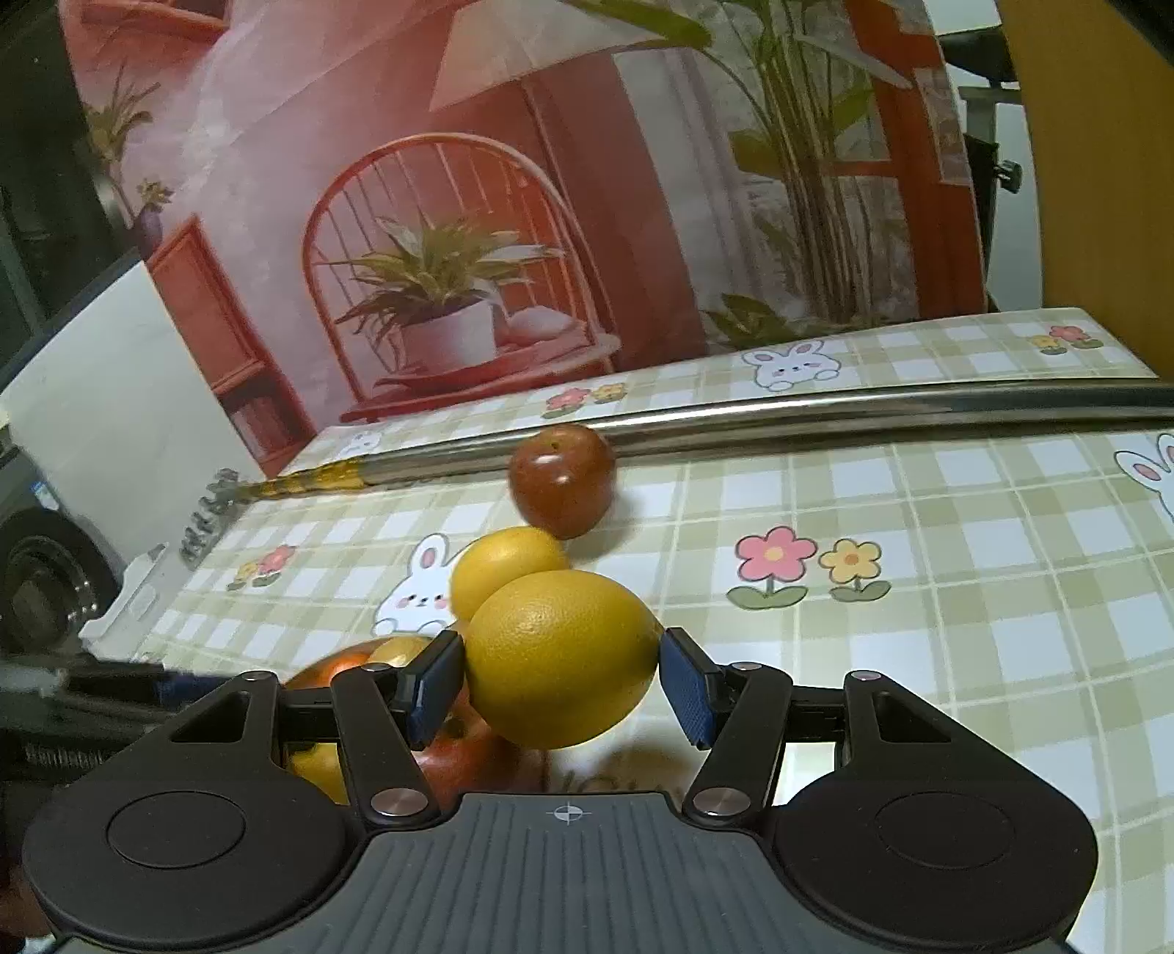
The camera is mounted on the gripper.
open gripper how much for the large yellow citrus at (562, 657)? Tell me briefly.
It measures about 4.8 centimetres.
